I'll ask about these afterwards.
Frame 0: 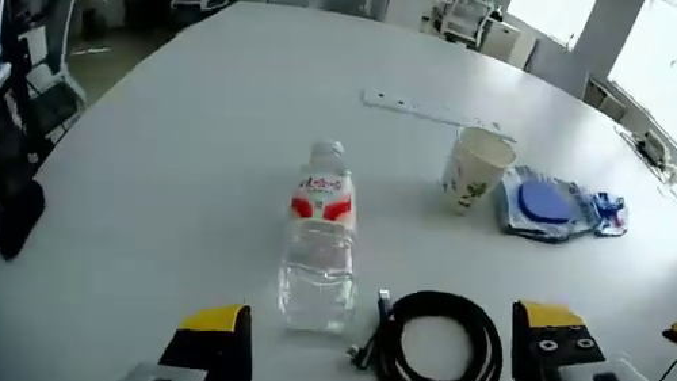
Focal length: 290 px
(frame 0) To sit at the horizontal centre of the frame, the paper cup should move left.
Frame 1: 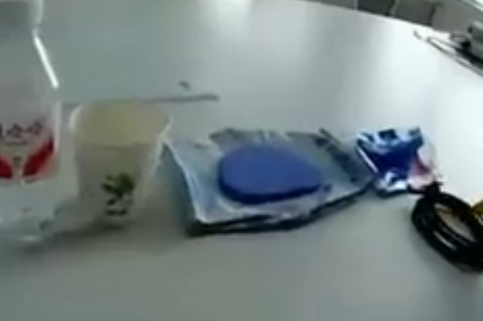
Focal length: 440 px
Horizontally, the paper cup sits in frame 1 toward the left.
